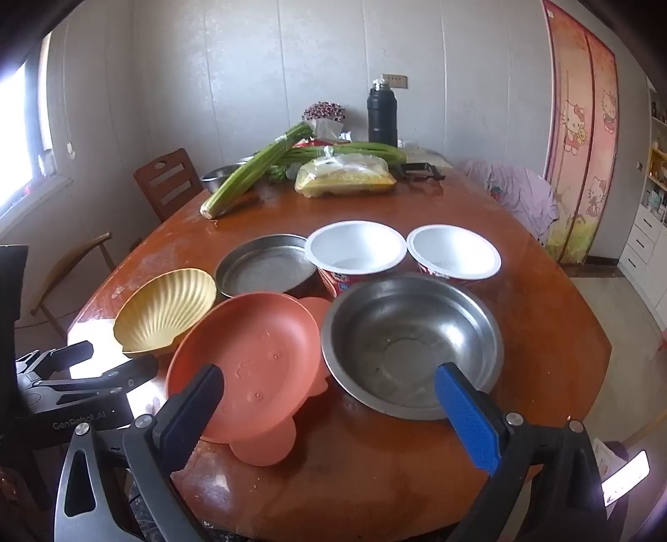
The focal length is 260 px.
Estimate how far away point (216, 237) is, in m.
0.435
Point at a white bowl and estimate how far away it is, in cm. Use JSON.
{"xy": [353, 247], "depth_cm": 31.9}
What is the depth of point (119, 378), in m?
0.108
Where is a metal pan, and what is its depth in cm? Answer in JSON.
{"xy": [272, 262], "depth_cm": 34.8}
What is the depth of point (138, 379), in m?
0.128
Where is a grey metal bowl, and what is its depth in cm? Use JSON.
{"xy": [387, 334], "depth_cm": 23.5}
